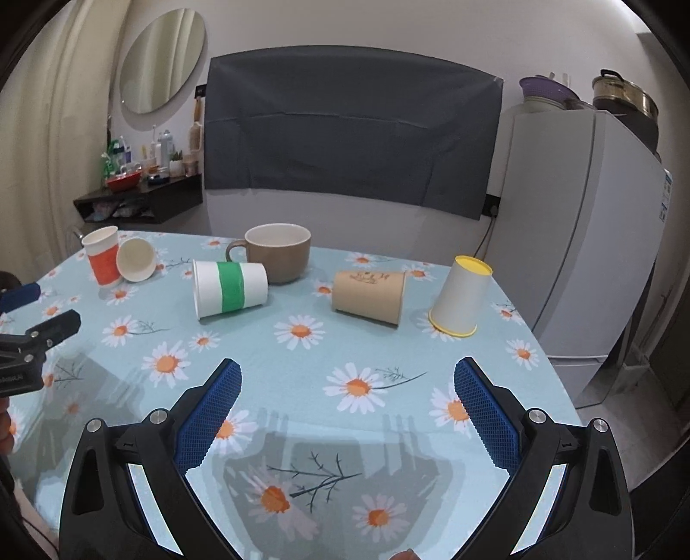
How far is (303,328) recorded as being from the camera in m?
0.312

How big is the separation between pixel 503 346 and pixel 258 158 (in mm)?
1001

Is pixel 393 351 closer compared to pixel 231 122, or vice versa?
pixel 393 351

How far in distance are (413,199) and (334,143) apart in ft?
1.173

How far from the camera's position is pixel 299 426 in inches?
7.90

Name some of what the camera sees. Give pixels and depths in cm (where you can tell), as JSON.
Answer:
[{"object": "brown paper cup", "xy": [369, 296], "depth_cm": 31.1}, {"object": "white fridge", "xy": [578, 241]}]

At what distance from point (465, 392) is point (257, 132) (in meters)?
1.063

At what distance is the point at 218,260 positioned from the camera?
1.437 ft

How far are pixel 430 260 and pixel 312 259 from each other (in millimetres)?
711

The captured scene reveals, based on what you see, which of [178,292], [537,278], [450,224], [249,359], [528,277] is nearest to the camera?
[249,359]

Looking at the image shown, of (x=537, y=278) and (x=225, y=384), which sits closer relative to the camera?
(x=225, y=384)

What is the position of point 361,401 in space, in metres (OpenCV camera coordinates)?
(0.016, 0.107, 0.231)

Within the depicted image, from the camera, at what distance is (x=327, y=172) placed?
0.919 metres

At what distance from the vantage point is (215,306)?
282 millimetres

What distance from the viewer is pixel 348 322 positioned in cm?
33.3

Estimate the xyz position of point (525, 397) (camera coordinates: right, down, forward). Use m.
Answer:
(0.211, 0.129, 0.236)

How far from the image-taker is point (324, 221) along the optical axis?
1021 millimetres

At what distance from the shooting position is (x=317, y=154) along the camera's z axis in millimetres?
888
